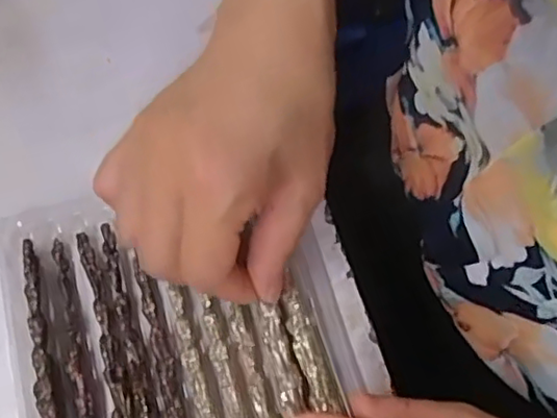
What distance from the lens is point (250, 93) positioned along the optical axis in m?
0.26

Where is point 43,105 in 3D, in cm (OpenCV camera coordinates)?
(-13.2, -5.7, 36.3)

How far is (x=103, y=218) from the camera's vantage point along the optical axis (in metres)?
0.32

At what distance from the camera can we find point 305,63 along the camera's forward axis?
0.871 feet

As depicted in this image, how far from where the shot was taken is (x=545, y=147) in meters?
0.24

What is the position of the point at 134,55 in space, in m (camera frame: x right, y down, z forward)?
(-0.086, -0.090, 0.389)

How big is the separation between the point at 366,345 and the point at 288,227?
7.8 centimetres

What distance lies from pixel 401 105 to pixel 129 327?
183 mm

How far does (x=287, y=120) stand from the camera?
26.2 cm

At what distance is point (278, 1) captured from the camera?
0.26m

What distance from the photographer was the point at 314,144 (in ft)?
0.91

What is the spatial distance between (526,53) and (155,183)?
0.486 ft

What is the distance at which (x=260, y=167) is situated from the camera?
257 mm

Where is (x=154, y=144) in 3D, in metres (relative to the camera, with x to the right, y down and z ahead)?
(-0.051, -0.026, 0.265)

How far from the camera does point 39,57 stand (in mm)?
375
